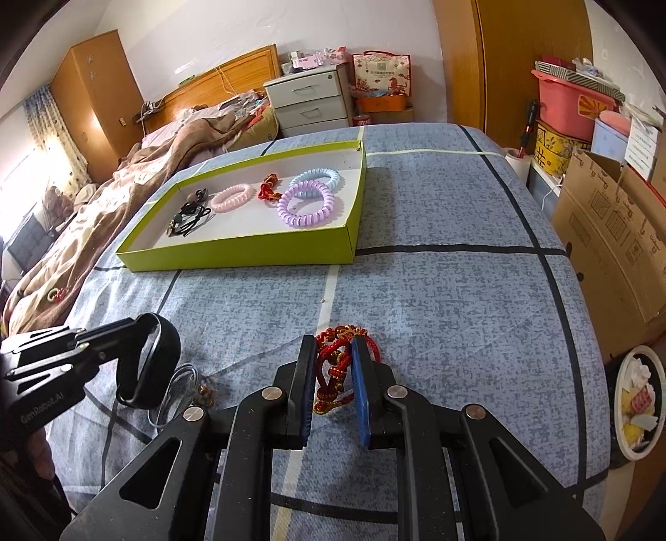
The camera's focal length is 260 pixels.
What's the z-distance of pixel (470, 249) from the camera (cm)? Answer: Maybe 15.9 cm.
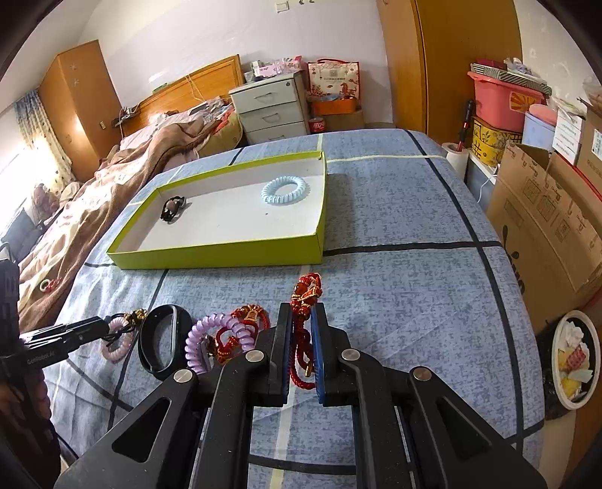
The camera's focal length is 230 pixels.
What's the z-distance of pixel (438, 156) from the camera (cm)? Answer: Maybe 26.6 cm.
